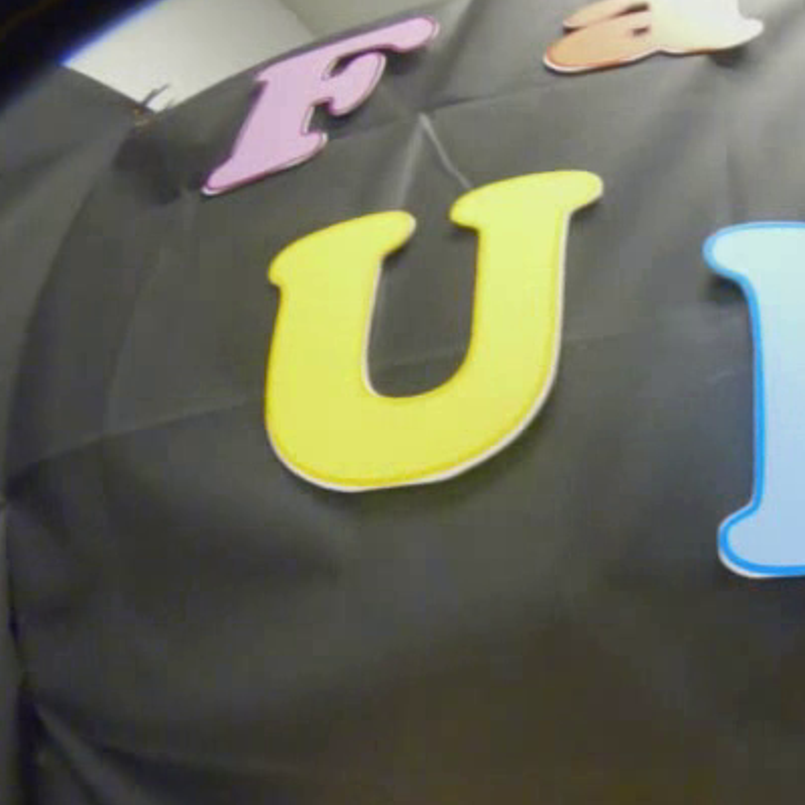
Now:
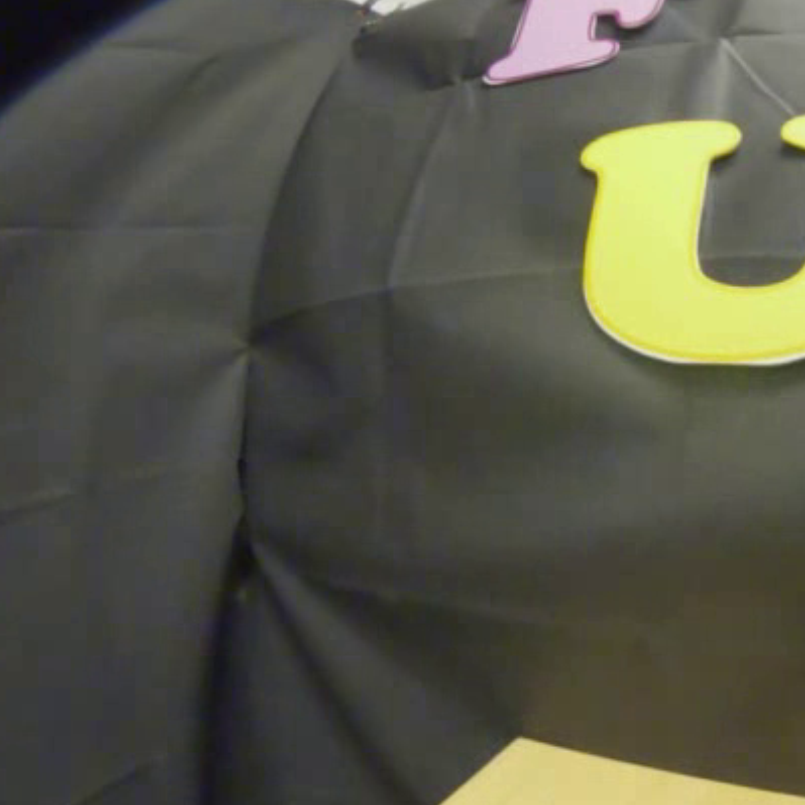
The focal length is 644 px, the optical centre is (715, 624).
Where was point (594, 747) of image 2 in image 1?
out of view
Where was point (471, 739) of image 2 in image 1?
out of view
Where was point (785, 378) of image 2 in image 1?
[464, 488]
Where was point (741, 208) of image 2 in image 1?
[410, 306]
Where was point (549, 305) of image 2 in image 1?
[242, 441]
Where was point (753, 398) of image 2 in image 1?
[439, 514]
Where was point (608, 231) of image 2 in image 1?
[286, 352]
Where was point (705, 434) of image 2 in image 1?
[387, 561]
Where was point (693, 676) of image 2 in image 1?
out of view
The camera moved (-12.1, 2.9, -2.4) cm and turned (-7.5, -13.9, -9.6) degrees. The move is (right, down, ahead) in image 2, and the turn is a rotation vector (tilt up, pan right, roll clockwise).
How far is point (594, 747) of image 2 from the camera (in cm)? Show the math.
Match in image 1: out of view, so can't triangulate
Estimated depth: about 67.7 cm
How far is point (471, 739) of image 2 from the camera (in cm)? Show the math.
Match in image 1: out of view, so can't triangulate
Estimated depth: about 71.6 cm
